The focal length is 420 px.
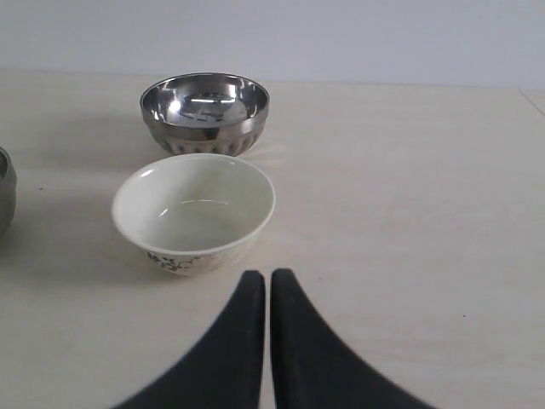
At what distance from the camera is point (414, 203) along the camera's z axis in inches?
16.83

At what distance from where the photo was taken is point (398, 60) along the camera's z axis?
25.33 inches

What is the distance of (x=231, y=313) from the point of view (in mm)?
90

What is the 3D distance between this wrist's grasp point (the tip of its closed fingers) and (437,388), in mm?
212

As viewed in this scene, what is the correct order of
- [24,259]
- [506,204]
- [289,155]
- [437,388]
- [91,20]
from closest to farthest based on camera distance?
[437,388], [24,259], [506,204], [289,155], [91,20]

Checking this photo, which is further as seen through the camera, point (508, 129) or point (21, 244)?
point (508, 129)

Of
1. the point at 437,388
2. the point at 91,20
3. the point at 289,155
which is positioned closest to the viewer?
the point at 437,388

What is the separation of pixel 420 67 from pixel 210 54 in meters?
0.322

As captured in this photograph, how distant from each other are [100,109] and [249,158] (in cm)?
23.2

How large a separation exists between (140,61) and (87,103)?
0.400ft

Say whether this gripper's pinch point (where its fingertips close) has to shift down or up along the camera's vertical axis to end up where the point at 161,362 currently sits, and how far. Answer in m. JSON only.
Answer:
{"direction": "down", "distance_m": 0.085}

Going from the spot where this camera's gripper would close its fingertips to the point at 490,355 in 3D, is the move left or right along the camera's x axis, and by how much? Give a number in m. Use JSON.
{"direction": "right", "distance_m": 0.153}

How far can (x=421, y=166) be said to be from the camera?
18.92 inches

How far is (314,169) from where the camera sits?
18.48 inches

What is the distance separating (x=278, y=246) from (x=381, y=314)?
4.03 inches

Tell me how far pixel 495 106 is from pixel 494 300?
37.9 cm

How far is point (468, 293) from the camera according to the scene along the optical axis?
337mm

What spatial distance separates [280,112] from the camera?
578 mm

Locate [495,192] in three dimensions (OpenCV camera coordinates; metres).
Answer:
(0.236, 0.006, 0.446)

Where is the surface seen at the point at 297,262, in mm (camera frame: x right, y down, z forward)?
(22, 64, 358)

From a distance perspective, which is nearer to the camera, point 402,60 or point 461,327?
point 461,327

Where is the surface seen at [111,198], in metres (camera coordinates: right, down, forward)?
(-0.158, 0.012, 0.418)

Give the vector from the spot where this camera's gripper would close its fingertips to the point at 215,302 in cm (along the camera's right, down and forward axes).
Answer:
(-4.3, 5.7, 20.2)

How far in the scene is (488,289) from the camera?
0.341m

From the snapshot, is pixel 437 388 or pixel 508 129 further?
pixel 508 129

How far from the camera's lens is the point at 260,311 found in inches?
3.63

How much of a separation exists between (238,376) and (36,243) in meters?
0.360
